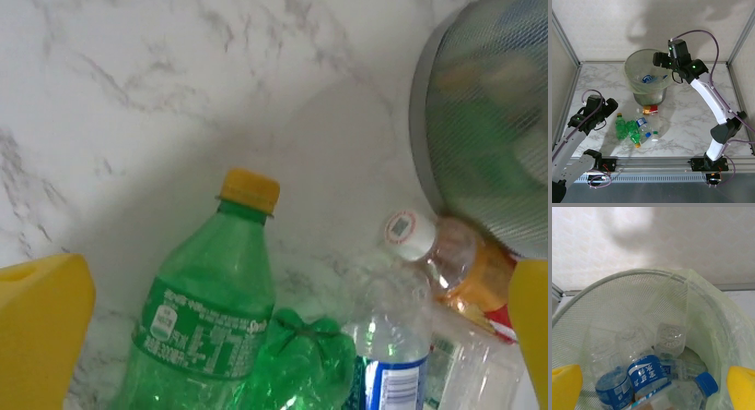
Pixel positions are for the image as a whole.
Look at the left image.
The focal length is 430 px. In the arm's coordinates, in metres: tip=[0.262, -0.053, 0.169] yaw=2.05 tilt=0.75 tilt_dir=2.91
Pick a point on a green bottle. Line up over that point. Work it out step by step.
Green bottle: at (210, 311)
Spot straight below the gripper: (150, 207)
Gap right in the image ≈ 0.015 m
Gap up in the image ≈ -0.040 m
Image right, in the arm's axes = (cos(yaw), sin(yaw)) = (cos(2.05), sin(2.05)) = (-0.461, 0.887)
Image up, in the arm's axes = (-sin(yaw), cos(yaw)) = (-0.887, -0.461)
Move = gap right × image right + gap up × image up = 0.015 × (-0.461, 0.887) + (-0.040) × (-0.887, -0.461) = (0.029, 0.032) m
Target = tip + move = (0.262, -0.053) + (0.029, 0.032) = (0.291, -0.021) m
Length of the move = √(0.029² + 0.032²) = 0.043 m
Lined up before the move (within 0.02 m)? 0.043 ≥ 0.02, so no
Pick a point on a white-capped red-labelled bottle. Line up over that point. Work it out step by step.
White-capped red-labelled bottle: at (456, 263)
Spot straight below the gripper: (150, 207)
Gap right in the image ≈ 0.180 m
Gap up in the image ≈ -0.039 m
Image right, in the arm's axes = (cos(yaw), sin(yaw)) = (cos(2.05), sin(2.05)) = (-0.461, 0.887)
Image up, in the arm's axes = (-sin(yaw), cos(yaw)) = (-0.887, -0.461)
Move = gap right × image right + gap up × image up = 0.180 × (-0.461, 0.887) + (-0.039) × (-0.887, -0.461) = (-0.048, 0.178) m
Target = tip + move = (0.262, -0.053) + (-0.048, 0.178) = (0.214, 0.125) m
Length of the move = √((-0.048)² + 0.178²) = 0.184 m
Lined up before the move (within 0.02 m)? 0.184 ≥ 0.02, so no
